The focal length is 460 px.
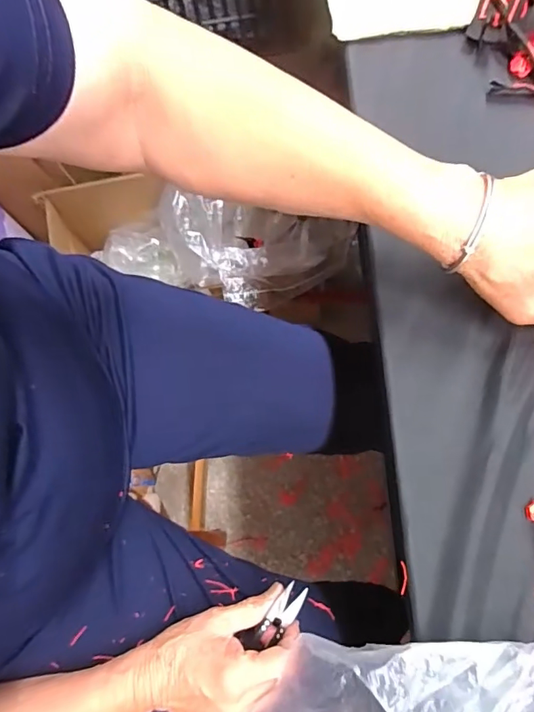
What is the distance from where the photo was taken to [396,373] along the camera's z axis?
0.327 m

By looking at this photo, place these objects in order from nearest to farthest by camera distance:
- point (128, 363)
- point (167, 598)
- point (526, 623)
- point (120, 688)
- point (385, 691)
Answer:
1. point (385, 691)
2. point (526, 623)
3. point (120, 688)
4. point (167, 598)
5. point (128, 363)

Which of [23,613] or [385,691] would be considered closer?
[385,691]

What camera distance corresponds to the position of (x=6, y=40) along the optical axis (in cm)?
22.3

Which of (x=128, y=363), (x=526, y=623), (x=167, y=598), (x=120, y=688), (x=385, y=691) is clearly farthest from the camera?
(x=128, y=363)

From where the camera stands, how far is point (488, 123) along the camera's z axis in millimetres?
394

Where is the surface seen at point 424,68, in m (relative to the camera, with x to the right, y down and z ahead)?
(0.136, -0.233, 0.411)

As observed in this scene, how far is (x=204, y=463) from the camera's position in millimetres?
942

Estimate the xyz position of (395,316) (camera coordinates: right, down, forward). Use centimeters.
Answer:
(9.7, -2.5, 33.9)

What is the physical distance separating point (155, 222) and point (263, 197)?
2.518 ft

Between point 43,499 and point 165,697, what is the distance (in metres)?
0.176

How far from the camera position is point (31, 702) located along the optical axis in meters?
0.316

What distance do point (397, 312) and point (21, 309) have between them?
288 mm

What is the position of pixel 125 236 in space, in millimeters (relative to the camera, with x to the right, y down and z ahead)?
(-269, -221, 1002)

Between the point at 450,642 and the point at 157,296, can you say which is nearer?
the point at 450,642

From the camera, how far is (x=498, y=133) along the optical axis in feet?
1.281

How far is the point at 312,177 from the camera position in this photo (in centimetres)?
28.5

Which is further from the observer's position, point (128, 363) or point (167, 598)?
point (128, 363)

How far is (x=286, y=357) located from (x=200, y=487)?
0.582 metres

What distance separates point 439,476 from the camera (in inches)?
11.46

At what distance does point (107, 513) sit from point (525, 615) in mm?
316

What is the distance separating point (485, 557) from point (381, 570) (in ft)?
2.578

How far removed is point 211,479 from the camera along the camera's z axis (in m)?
1.065
